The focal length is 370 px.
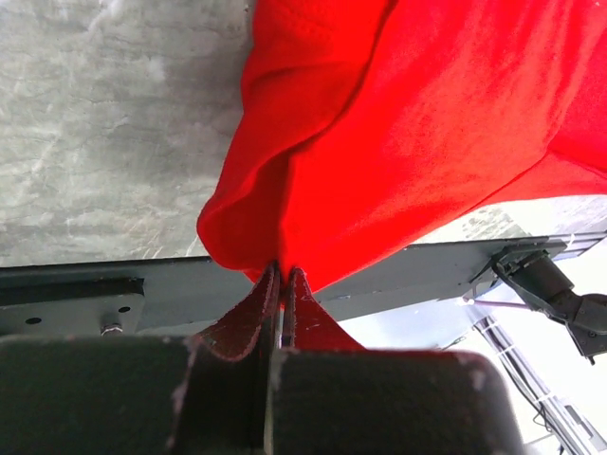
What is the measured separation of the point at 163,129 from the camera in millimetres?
139

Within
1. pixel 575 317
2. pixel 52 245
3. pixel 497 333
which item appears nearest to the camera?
pixel 52 245

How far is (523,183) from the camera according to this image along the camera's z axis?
10.49 inches

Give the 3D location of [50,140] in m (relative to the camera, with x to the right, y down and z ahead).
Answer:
(-0.085, -0.030, 0.124)

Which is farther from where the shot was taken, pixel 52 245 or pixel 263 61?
pixel 52 245

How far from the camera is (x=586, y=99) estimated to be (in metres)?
0.230

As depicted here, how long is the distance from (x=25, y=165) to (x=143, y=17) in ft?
0.219

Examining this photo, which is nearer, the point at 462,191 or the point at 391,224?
the point at 391,224

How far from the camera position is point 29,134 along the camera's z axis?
0.120 meters

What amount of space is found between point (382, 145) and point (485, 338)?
815 millimetres

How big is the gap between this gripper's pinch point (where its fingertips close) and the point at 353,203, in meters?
0.049

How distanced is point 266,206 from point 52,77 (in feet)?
0.269

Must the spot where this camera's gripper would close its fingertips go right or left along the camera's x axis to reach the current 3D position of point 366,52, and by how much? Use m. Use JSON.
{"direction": "right", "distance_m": 0.030}

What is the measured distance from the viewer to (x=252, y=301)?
0.104 metres

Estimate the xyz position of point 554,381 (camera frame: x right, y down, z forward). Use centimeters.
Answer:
(50.5, 30.4, 73.5)

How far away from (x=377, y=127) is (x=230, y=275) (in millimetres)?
132

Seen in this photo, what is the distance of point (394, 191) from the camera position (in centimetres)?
18.6

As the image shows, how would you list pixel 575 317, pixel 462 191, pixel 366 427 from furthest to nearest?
1. pixel 575 317
2. pixel 462 191
3. pixel 366 427

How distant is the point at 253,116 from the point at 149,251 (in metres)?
0.098

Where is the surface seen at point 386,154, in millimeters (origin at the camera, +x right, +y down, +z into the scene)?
(39, -35, 173)

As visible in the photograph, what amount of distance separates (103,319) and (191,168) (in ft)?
0.354

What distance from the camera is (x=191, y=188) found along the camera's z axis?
6.58 inches

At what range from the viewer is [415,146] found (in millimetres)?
180

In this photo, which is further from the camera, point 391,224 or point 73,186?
point 391,224

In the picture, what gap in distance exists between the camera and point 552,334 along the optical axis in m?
0.747

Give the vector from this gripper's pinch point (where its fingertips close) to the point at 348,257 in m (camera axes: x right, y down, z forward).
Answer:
(0.030, -0.004, 0.043)

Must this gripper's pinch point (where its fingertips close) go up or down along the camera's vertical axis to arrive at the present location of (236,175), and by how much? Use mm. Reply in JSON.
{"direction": "up", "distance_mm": 37}
